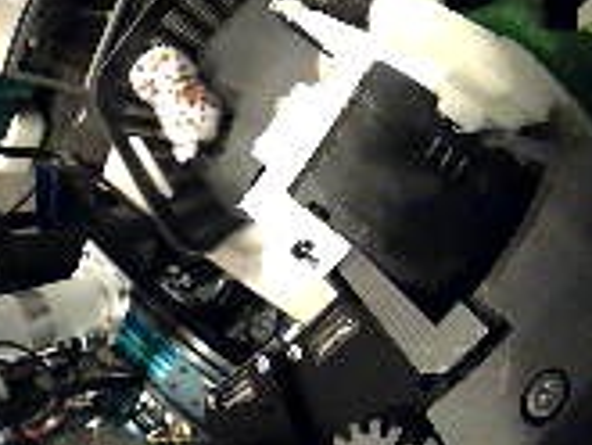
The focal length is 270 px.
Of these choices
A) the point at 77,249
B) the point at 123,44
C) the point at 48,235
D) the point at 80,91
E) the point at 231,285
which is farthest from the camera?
the point at 80,91

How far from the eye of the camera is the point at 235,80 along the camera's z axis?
36.0cm

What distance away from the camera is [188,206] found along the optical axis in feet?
1.094

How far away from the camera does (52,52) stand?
48.31 inches

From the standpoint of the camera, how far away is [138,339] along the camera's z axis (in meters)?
0.415

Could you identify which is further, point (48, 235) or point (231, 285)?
point (231, 285)

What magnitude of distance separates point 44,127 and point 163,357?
6.933 ft

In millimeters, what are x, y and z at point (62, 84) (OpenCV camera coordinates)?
(-1137, -665, 871)

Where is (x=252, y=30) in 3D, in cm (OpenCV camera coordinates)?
(-4.8, -28.8, 34.1)

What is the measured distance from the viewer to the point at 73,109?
1.265 m

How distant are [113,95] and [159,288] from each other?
0.339 metres

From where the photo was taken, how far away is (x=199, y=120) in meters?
0.311

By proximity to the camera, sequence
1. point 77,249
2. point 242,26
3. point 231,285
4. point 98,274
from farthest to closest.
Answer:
point 231,285 → point 77,249 → point 98,274 → point 242,26

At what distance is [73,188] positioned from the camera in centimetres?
104.7

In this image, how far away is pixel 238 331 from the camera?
0.817 meters

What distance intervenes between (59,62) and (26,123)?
1.841 feet

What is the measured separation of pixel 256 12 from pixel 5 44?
1.278 metres

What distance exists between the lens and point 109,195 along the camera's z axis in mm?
1030

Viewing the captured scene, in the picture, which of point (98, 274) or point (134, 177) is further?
point (98, 274)

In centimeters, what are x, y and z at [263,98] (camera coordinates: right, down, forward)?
(-3.9, -17.5, 35.7)

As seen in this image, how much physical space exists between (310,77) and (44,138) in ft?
7.211

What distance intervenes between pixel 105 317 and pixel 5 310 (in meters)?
0.178

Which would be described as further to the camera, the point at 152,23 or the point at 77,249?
the point at 77,249
